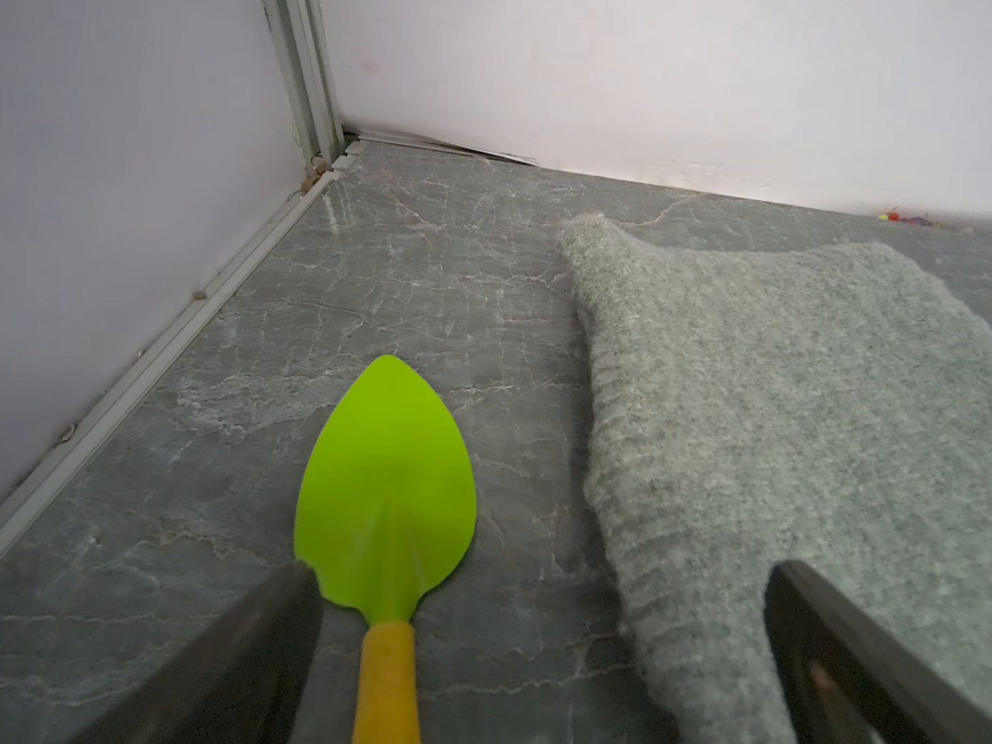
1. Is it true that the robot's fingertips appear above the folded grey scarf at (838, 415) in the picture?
No
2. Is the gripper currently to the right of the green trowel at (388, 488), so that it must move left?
Yes
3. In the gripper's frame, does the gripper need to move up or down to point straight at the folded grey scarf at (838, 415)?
down
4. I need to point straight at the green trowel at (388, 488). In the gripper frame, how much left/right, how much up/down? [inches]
left: 2.4, down: 2.5
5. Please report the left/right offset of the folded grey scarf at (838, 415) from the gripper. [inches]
right: 5.1
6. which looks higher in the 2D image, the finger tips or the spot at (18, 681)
The finger tips
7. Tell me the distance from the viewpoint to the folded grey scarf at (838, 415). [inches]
7.7
